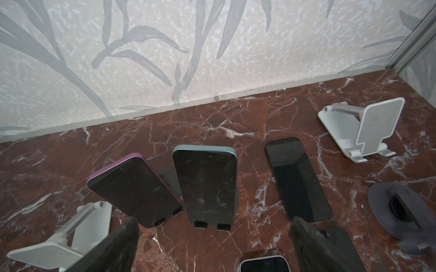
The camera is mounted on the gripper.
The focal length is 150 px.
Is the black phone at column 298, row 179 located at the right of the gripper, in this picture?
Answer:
Yes.
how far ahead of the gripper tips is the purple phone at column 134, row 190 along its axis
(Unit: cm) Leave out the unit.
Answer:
10.0
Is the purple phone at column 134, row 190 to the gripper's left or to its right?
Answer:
left
